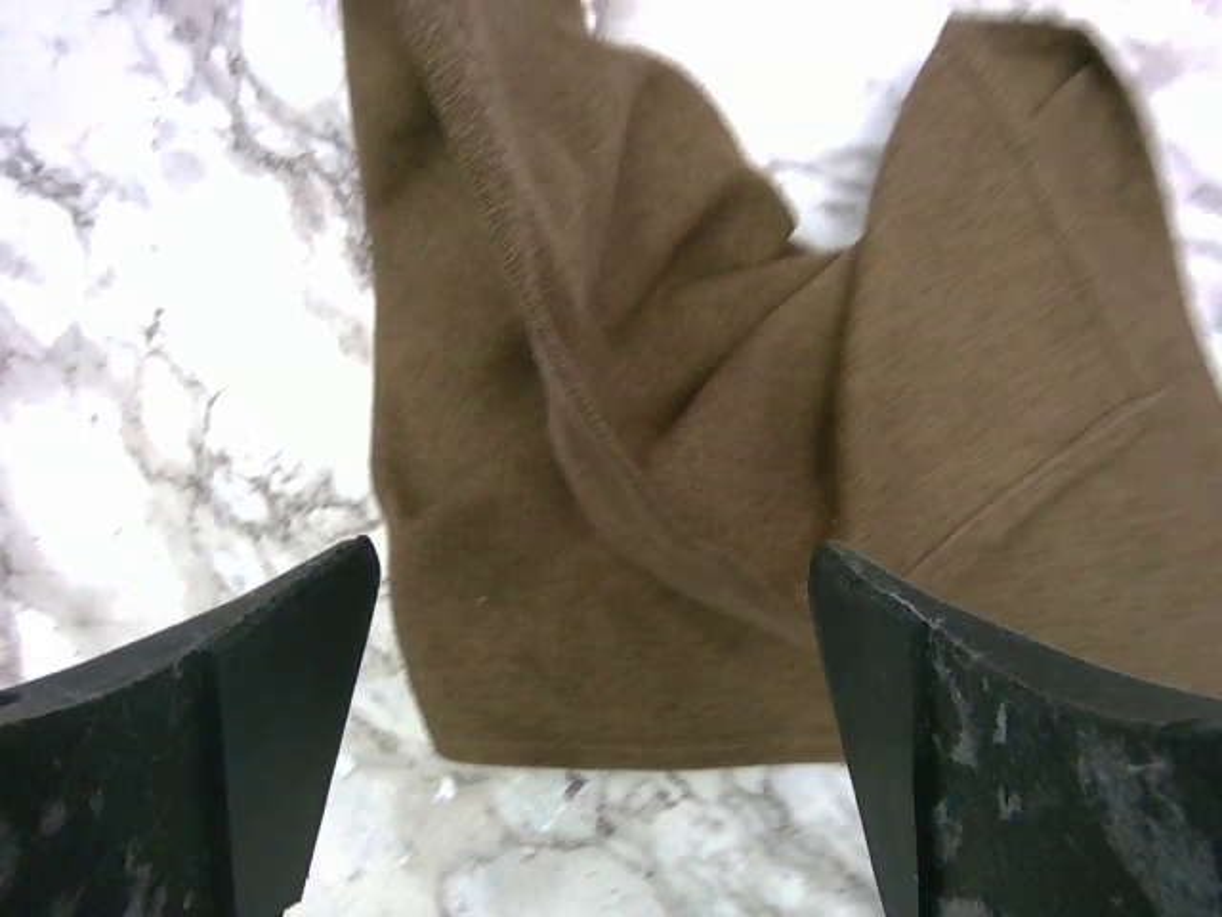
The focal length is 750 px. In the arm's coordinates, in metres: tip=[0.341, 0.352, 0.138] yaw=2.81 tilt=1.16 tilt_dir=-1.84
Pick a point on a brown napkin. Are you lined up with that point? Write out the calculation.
Brown napkin: at (642, 400)
Spot straight below the gripper: (653, 612)
Error right in the image ~ 0.002 m
Error up in the image ~ 0.062 m
Image right, in the arm's axes = (cos(yaw), sin(yaw)) = (cos(2.81), sin(2.81)) = (-0.946, 0.326)
Image up, in the arm's axes = (-sin(yaw), cos(yaw)) = (-0.326, -0.946)
Move = error right * image right + error up * image up = 0.002 * (-0.946, 0.326) + 0.062 * (-0.326, -0.946) = (-0.022, -0.058) m
Target = tip + move = (0.341, 0.352) + (-0.022, -0.058) = (0.319, 0.294) m
Length of the move = sqrt((-0.022)**2 + (-0.058)**2) = 0.062 m
Lined up (within 0.02 m)? 0.062 >= 0.02, so no
